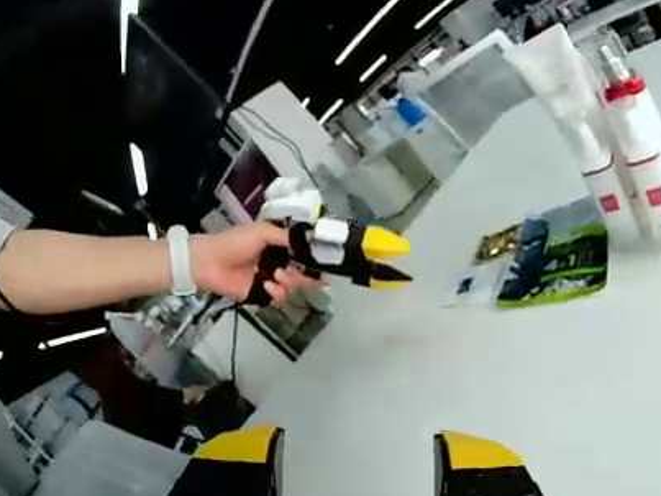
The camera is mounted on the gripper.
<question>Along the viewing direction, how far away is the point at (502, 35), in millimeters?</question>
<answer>853 mm</answer>
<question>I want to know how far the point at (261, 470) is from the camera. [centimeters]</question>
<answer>7.6 cm</answer>
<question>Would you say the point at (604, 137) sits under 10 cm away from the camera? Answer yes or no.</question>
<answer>no</answer>
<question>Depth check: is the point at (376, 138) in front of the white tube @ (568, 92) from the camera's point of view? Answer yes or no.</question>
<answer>no</answer>
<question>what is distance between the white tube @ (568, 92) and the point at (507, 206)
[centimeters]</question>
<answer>26.4 cm</answer>
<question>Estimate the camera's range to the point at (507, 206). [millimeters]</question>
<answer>447 mm</answer>
